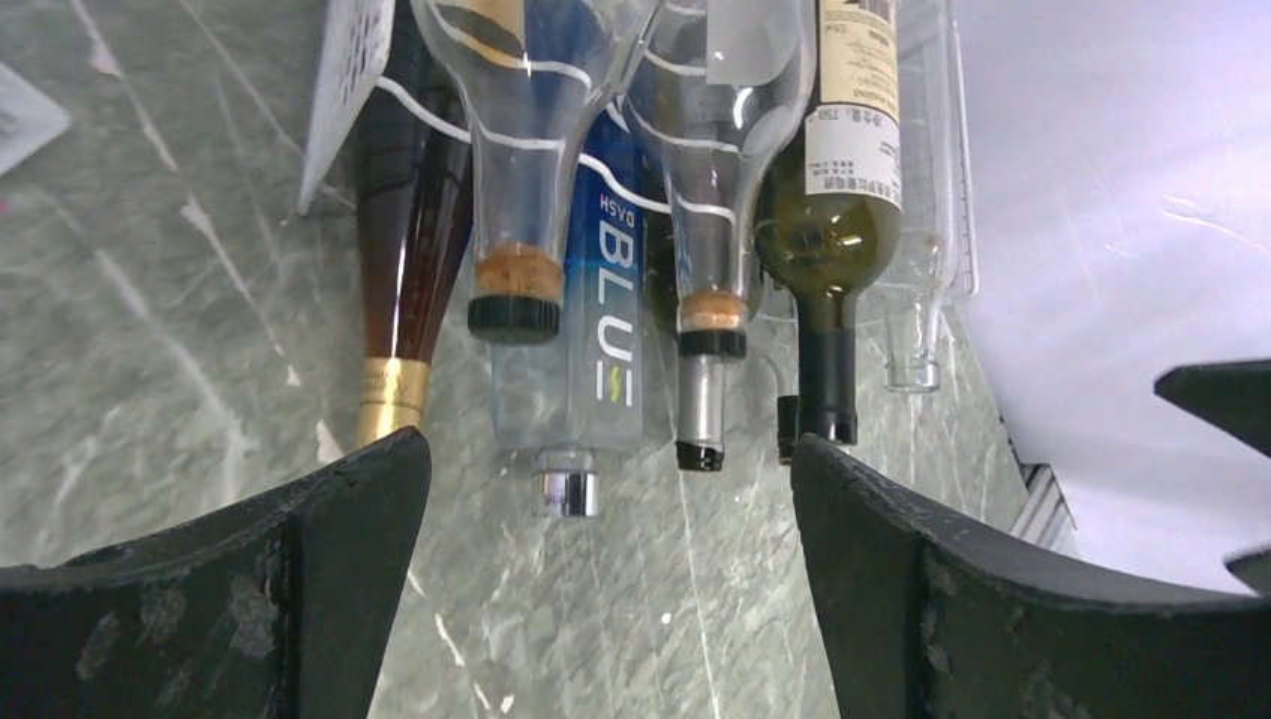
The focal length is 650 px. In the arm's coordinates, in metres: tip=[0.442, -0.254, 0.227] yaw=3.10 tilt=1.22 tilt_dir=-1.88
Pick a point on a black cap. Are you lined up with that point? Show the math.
Black cap: pixel (510, 318)
Going straight down, the gripper lands at: (371, 481)
Error right in the picture ≈ -0.004 m
Error up in the picture ≈ 0.042 m
Picture right, in the arm's axes = (cos(yaw), sin(yaw)) = (cos(3.10), sin(3.10)) = (-0.999, 0.042)
Picture up, in the arm's axes = (-sin(yaw), cos(yaw)) = (-0.042, -0.999)
Move = error right · picture right + error up · picture up = -0.004 · (-0.999, 0.042) + 0.042 · (-0.042, -0.999) = (0.002, -0.042) m
New position = tip + move = (0.442, -0.254) + (0.002, -0.042) = (0.444, -0.296) m
Distance to move = √(0.002² + (-0.042)²) = 0.042 m
Lined up (within 0.02 m)? 0.042 ≥ 0.02, so no
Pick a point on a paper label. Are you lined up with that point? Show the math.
Paper label: pixel (871, 36)
Going straight down, the gripper lands at: (371, 481)
Error right in the picture ≈ 0.166 m
Error up in the picture ≈ 0.216 m
Picture right, in the arm's axes = (cos(yaw), sin(yaw)) = (cos(3.10), sin(3.10)) = (-0.999, 0.042)
Picture up, in the arm's axes = (-sin(yaw), cos(yaw)) = (-0.042, -0.999)
Move = error right · picture right + error up · picture up = 0.166 · (-0.999, 0.042) + 0.216 · (-0.042, -0.999) = (-0.175, -0.209) m
New position = tip + move = (0.442, -0.254) + (-0.175, -0.209) = (0.267, -0.463) m
Distance to move = √((-0.175)² + (-0.209)²) = 0.273 m
Lined up (within 0.02 m)? 0.273 ≥ 0.02, so no
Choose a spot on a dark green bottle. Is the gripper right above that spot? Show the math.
Dark green bottle: pixel (828, 240)
Going straight down, the gripper lands at: (371, 481)
Error right in the picture ≈ 0.157 m
Error up in the picture ≈ 0.115 m
Picture right, in the arm's axes = (cos(yaw), sin(yaw)) = (cos(3.10), sin(3.10)) = (-0.999, 0.042)
Picture up, in the arm's axes = (-sin(yaw), cos(yaw)) = (-0.042, -0.999)
Move = error right · picture right + error up · picture up = 0.157 · (-0.999, 0.042) + 0.115 · (-0.042, -0.999) = (-0.162, -0.108) m
New position = tip + move = (0.442, -0.254) + (-0.162, -0.108) = (0.280, -0.362) m
Distance to move = √((-0.162)² + (-0.108)²) = 0.195 m
Lined up (within 0.02 m)? 0.195 ≥ 0.02, so no
